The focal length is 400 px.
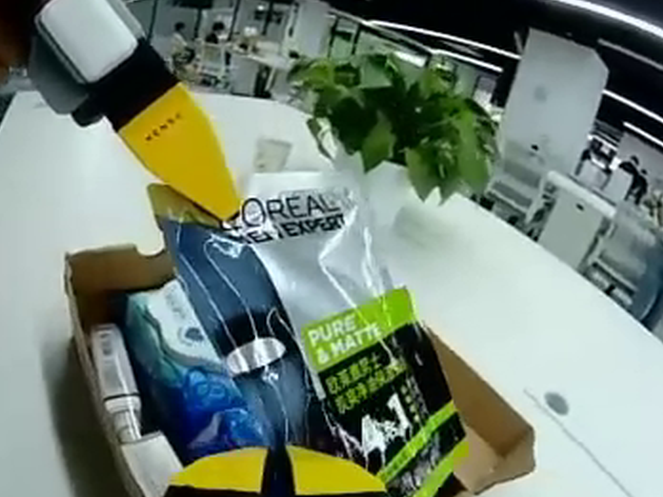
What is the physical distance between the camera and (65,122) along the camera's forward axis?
81.8cm

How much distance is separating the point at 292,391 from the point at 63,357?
266 millimetres

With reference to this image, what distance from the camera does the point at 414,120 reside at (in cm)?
59.7

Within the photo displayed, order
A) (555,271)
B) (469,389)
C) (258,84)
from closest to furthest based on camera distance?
(469,389)
(555,271)
(258,84)

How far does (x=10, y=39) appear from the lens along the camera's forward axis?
105mm

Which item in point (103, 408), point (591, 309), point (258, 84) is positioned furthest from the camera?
point (258, 84)

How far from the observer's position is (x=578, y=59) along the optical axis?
430.5 centimetres

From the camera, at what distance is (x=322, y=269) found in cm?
14.2

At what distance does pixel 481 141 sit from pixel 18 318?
684 millimetres

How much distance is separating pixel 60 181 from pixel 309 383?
620 millimetres

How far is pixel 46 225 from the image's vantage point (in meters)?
0.43

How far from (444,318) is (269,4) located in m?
6.76

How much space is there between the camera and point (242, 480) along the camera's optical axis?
0.08 m

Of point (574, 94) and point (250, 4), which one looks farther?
point (250, 4)

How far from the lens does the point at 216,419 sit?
0.23 m

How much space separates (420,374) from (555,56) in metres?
5.92

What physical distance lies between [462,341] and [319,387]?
40.2 centimetres

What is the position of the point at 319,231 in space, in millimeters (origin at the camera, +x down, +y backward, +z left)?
(-6, -146, 4)

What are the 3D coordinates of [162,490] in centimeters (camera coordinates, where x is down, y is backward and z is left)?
(12.1, -16.1, 8.0)

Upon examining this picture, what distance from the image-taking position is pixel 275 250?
134mm

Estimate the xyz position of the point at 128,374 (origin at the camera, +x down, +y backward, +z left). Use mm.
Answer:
(92, -256, 146)

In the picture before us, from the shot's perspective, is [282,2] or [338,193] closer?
[338,193]
